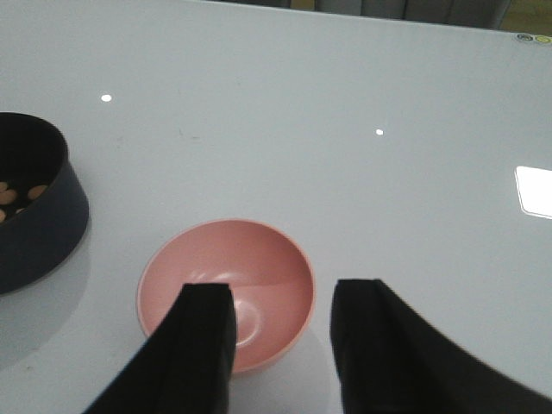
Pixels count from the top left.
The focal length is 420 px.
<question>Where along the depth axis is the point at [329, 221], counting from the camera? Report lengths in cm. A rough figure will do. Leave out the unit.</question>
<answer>44</answer>
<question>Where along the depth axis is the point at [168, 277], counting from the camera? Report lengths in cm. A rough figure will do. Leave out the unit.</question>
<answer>35</answer>
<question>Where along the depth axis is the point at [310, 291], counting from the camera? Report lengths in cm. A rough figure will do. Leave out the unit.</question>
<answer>32</answer>
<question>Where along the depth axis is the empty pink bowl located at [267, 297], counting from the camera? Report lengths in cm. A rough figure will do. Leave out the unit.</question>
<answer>36</answer>
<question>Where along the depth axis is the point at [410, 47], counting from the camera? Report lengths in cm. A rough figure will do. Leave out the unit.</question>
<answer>69</answer>
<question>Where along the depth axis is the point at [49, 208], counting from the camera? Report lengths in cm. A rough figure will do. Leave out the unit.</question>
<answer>36</answer>
